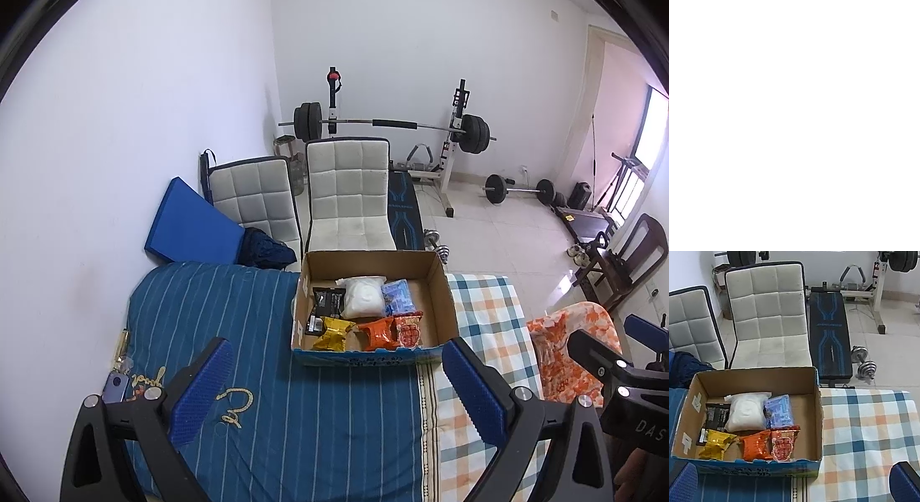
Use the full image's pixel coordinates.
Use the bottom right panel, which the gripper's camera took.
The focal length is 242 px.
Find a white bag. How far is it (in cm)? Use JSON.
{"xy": [746, 412], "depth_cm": 60.0}
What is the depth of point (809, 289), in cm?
203.1
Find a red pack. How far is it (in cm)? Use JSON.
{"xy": [785, 443], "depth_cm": 56.1}
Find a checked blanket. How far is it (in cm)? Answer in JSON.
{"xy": [869, 443], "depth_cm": 58.1}
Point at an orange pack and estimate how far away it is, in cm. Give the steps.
Position in the image: (756, 445)
Edge pixels: (742, 447), (768, 445)
Apparent span = √((768 - 742)² + (447 - 445)²) = 26 px
True span ≈ 6.3 cm
Depth = focal length × true span / apparent span = 242 × 6.3 / 26 = 58.6 cm
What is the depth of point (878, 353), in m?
1.782
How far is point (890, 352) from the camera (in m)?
1.782
